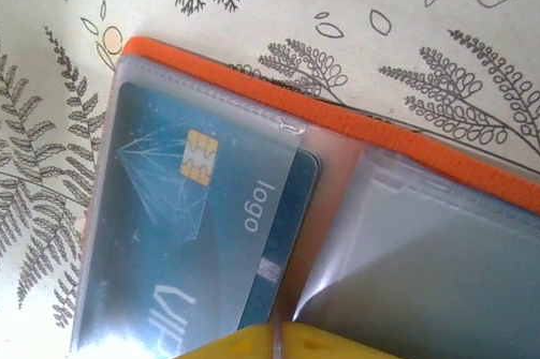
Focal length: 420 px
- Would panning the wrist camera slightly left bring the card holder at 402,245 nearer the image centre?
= no
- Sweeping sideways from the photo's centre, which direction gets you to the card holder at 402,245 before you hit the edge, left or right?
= right
